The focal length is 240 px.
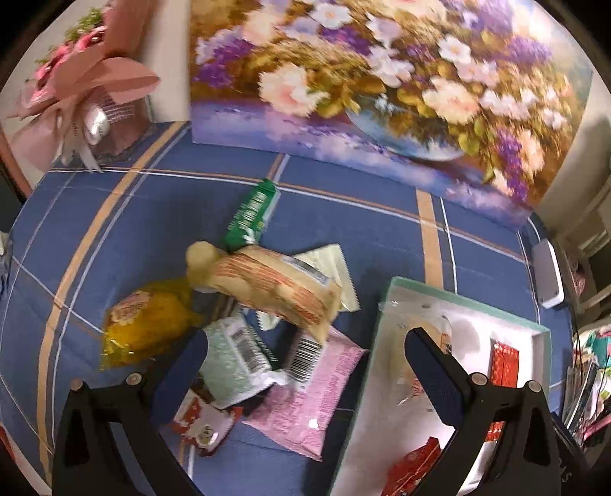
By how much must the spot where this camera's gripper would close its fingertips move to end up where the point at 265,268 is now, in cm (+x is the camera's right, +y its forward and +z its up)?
(-2.6, 2.5, 3.0)

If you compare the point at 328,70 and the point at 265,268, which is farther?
the point at 328,70

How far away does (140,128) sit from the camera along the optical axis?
11.48 inches

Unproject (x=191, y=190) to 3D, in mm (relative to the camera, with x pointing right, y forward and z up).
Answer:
(-142, 261, 89)

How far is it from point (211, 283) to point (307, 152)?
22.7 cm

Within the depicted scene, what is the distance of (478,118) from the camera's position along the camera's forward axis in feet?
0.642

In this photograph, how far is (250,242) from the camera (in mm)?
193

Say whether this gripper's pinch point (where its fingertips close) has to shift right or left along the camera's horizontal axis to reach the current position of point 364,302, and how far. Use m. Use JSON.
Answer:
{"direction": "right", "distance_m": 0.057}

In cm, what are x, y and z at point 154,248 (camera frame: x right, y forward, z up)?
(-16.5, 21.8, 1.4)

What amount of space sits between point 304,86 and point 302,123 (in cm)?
5.2

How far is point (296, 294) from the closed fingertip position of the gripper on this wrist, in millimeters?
23

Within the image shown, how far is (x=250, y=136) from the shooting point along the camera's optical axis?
11.47 inches

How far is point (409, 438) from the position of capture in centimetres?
15.1

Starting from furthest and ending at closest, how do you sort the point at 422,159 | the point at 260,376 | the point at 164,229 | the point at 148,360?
the point at 422,159, the point at 164,229, the point at 148,360, the point at 260,376

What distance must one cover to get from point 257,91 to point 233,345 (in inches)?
11.37

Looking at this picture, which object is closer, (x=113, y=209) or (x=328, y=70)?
(x=328, y=70)

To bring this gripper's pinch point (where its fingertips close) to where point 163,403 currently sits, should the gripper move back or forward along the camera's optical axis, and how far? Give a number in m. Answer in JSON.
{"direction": "back", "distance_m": 0.072}

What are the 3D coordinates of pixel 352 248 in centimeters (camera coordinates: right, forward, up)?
(5.0, 24.2, 1.3)

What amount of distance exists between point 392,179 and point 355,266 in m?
0.158

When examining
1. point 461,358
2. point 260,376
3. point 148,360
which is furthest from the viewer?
point 461,358

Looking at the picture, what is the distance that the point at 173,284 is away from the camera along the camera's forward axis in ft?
0.606

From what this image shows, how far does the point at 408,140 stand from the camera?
253 millimetres

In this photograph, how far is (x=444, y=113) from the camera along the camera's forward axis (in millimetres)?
209

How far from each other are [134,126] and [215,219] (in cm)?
27.1

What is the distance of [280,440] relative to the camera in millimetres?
135

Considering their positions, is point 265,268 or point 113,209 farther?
point 113,209

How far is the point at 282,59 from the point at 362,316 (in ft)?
0.988
